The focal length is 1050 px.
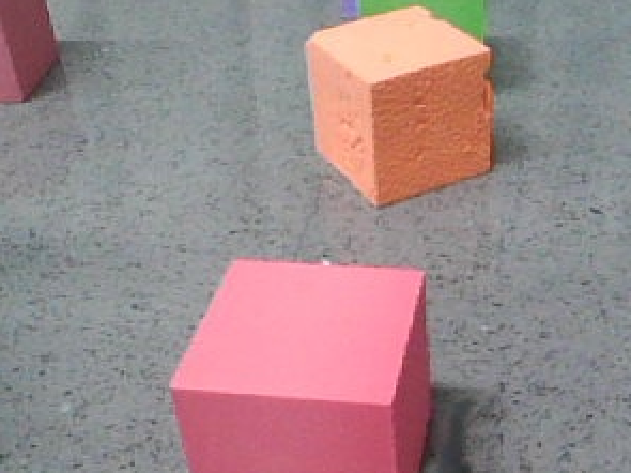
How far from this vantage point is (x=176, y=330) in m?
0.40

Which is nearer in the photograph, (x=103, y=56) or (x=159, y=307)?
(x=159, y=307)

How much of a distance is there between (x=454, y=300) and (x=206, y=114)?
204 millimetres

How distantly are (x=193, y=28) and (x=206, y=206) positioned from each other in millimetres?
203

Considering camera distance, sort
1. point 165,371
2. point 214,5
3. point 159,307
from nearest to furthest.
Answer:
1. point 165,371
2. point 159,307
3. point 214,5

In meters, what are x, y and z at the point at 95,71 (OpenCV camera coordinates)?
(-0.122, -0.091, 0.604)

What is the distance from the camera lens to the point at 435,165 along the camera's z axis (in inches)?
18.25

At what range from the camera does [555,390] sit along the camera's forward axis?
35.5cm

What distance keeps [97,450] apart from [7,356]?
6.7 centimetres

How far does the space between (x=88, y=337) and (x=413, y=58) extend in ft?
0.57

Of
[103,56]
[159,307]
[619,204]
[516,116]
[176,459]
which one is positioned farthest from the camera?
[103,56]

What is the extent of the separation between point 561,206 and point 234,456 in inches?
8.45

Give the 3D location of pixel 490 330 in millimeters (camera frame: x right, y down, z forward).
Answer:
(65, 35, 385)

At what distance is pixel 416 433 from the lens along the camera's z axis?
1.026 feet

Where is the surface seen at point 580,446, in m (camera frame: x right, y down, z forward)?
(0.086, 0.068, 0.333)

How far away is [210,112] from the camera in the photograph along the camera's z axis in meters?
0.55

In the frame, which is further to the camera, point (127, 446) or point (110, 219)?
point (110, 219)

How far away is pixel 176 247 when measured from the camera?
1.481ft

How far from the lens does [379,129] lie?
44.3 centimetres

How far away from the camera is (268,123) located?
53.8 centimetres

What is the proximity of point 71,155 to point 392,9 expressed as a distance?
17.1cm

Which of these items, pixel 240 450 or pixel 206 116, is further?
pixel 206 116

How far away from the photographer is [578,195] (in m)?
0.46
